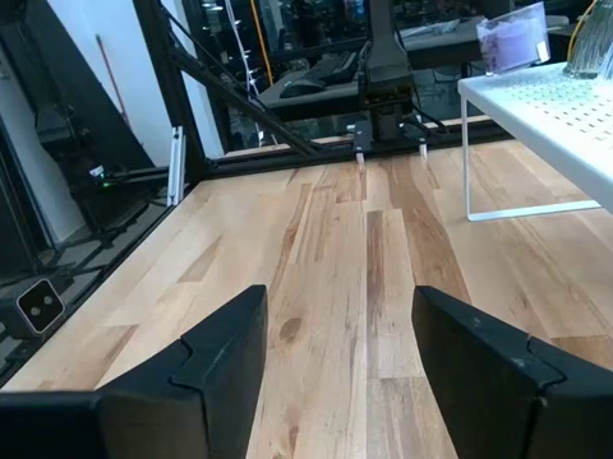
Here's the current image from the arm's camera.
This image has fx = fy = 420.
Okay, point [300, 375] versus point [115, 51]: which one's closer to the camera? Point [300, 375]
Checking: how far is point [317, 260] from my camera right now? 45.8 cm
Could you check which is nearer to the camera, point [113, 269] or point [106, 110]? Point [113, 269]
